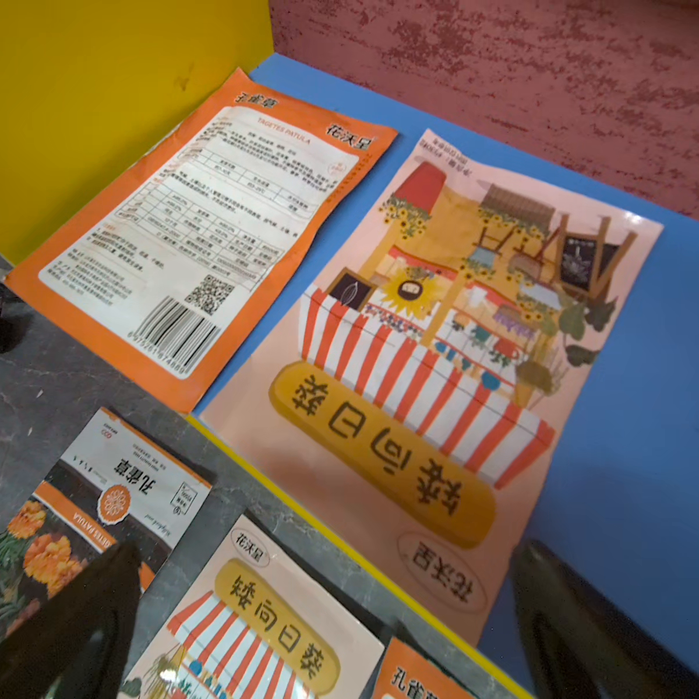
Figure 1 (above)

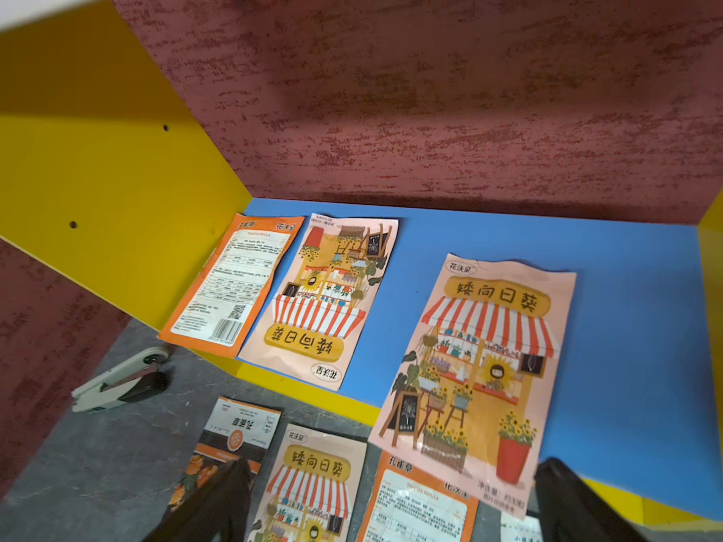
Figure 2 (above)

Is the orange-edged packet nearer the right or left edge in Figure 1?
Left.
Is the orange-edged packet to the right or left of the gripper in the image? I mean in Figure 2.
Left.
